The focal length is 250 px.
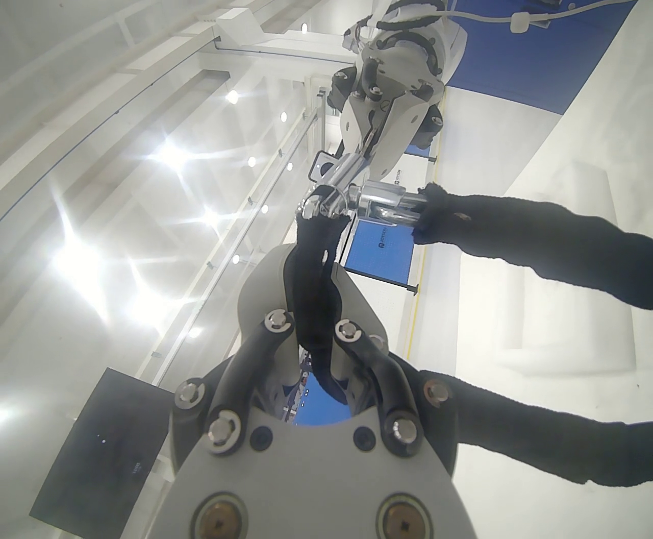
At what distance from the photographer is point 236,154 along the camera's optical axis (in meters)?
4.459

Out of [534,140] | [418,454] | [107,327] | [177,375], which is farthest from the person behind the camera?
[177,375]

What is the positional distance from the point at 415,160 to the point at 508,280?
441.6 centimetres

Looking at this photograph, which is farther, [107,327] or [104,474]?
[107,327]

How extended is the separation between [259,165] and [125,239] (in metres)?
2.679

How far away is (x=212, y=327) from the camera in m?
4.128

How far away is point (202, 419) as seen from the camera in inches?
2.60

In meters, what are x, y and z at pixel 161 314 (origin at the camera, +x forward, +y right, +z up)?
(3.745, -2.429, -0.702)

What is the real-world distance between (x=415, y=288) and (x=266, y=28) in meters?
5.590

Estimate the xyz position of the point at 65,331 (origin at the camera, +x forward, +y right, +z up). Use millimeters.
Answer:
(2993, -3303, -806)

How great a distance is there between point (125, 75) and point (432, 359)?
19.623 ft

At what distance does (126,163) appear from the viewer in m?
3.602

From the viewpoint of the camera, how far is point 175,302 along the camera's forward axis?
388.1 cm

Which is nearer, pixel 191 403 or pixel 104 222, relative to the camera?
pixel 191 403

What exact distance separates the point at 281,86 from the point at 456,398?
6294 millimetres

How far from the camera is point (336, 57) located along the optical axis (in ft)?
13.667

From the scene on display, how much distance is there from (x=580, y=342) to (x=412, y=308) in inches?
130.35

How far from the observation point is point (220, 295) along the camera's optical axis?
4.256m

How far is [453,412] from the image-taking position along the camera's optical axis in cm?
6.6

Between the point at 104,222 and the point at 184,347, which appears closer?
the point at 104,222

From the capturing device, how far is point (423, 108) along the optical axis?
0.145 metres

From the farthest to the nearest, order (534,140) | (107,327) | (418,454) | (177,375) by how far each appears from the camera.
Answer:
(177,375) > (107,327) > (534,140) > (418,454)

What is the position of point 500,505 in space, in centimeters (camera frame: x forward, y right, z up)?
(28.4, 23.9, -30.7)
